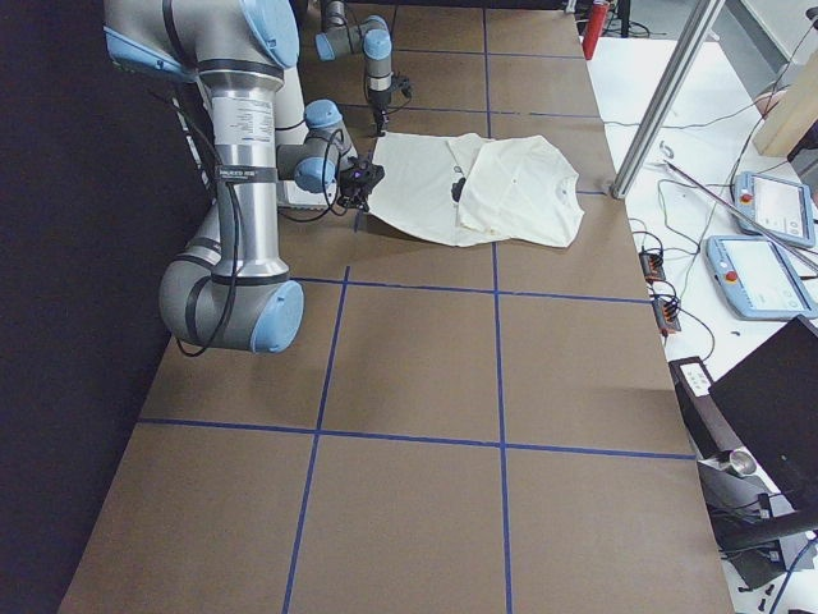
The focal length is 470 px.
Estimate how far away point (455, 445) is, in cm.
100.2
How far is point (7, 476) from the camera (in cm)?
75.6
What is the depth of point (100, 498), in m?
0.964
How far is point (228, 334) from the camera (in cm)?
71.3
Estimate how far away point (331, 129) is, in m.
0.994
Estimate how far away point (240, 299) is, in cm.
69.4
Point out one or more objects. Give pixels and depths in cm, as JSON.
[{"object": "aluminium frame post", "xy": [658, 113], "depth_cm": 119.4}, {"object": "red cylinder", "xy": [592, 33], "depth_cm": 200.8}, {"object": "black monitor", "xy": [771, 398], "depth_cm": 86.3}, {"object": "long reacher grabber tool", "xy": [741, 212], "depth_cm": 149.2}, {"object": "silver metal cup", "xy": [743, 464], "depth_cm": 105.6}]
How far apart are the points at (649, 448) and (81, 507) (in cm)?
117.1
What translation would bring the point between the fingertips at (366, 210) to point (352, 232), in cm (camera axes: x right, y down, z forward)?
-4.7, 4.8, 7.6
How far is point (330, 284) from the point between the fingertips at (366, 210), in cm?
22.4
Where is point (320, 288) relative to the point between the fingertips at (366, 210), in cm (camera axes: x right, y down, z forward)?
-11.7, 21.2, -4.0
